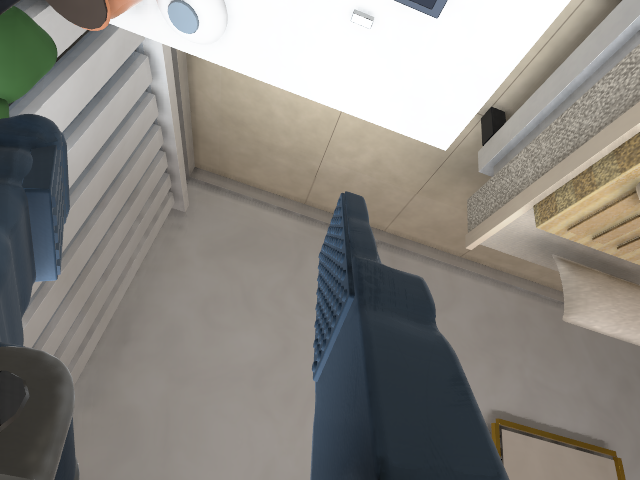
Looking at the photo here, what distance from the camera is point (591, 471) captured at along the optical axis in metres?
1.99

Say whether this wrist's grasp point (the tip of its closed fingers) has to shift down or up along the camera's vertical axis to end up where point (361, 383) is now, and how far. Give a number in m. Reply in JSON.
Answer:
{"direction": "down", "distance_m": 0.031}

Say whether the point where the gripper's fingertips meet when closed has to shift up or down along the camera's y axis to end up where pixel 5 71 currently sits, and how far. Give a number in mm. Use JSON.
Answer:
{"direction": "up", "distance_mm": 215}

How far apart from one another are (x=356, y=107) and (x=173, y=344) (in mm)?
1558

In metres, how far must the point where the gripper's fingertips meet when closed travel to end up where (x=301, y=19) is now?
0.66

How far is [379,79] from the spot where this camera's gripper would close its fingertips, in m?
0.68

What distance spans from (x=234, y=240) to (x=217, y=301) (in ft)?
1.32

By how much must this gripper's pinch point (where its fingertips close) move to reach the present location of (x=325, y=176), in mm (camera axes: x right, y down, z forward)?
(30, -380, 1957)

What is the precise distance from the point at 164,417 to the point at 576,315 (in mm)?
1722

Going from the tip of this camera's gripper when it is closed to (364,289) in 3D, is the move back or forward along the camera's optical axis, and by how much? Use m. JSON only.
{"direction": "back", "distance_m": 0.067}

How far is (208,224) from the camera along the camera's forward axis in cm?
215.9

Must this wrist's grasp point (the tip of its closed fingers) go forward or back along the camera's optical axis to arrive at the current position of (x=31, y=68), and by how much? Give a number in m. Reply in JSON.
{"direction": "forward", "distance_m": 0.342}

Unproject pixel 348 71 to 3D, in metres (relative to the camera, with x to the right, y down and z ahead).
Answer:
(0.060, -0.354, 0.725)

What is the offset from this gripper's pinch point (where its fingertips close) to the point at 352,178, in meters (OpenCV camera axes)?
(0.191, -0.361, 1.921)

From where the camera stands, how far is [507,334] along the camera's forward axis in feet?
7.73

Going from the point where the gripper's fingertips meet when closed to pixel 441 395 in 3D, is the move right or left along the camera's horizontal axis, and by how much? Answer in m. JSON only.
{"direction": "right", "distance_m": 0.017}

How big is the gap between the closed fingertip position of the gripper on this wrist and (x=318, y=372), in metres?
0.07

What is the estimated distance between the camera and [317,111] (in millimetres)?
1714

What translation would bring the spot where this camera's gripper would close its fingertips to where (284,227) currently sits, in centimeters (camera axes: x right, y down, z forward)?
(-23.9, -7.6, 214.7)

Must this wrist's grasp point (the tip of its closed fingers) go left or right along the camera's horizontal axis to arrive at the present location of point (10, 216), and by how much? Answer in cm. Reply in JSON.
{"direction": "left", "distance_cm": 6.7}
